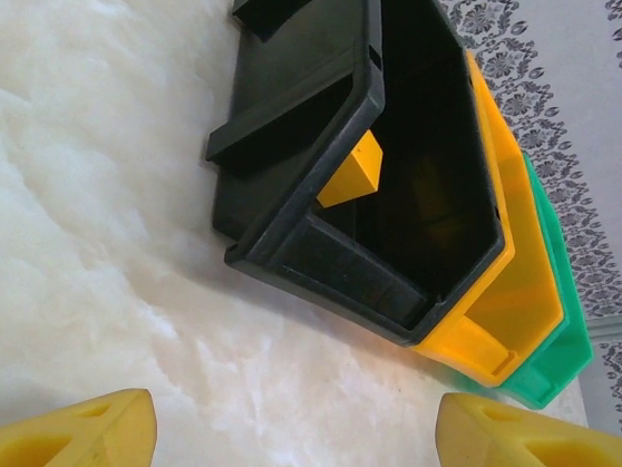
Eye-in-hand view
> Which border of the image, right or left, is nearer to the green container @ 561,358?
right
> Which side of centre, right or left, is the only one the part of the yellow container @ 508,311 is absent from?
left
